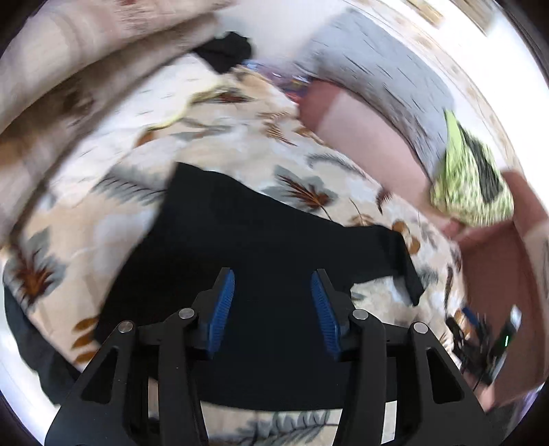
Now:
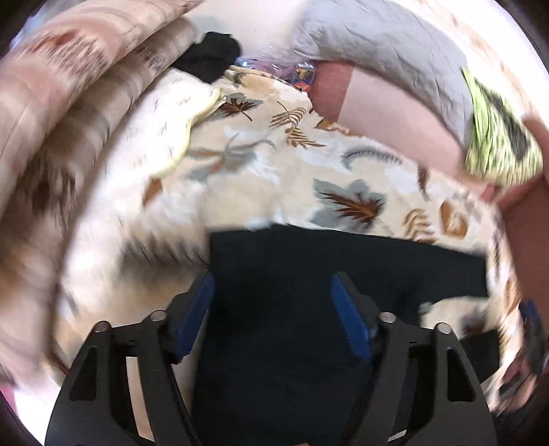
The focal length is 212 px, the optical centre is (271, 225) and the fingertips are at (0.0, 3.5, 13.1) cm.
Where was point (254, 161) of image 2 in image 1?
[230, 133]
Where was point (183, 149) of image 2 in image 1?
[179, 115]
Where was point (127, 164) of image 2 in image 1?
[133, 111]
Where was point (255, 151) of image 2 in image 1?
[234, 129]
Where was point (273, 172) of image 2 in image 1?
[244, 146]
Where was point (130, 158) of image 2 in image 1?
[137, 108]
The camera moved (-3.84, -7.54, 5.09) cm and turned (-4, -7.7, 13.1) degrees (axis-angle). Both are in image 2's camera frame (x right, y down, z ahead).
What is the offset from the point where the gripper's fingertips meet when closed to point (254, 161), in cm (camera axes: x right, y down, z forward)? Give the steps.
In image 1: (230, 133)
Lens distortion: too large to triangulate
Depth by eye ≈ 26.8 cm
Right of the camera ≈ -2.3 cm
Down from the camera ≈ -8.3 cm
Offset = (right, down, depth) - fingertips = (-2.3, -8.3, 26.8) - (0.0, 3.5, 13.1) = (-2.3, -11.8, 13.7) cm
Would the fingertips close on that exact spot? no
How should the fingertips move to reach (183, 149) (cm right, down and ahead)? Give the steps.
In image 1: (179, 115)
Lens distortion: too large to triangulate
Depth by eye ≈ 30.0 cm
Right of the camera ≈ -14.1 cm
Down from the camera ≈ -12.0 cm
Offset = (right, down, depth) - fingertips = (-14.1, -12.0, 30.0) - (0.0, 3.5, 13.1) = (-14.1, -15.5, 16.9) cm
Would the fingertips close on that exact spot? no
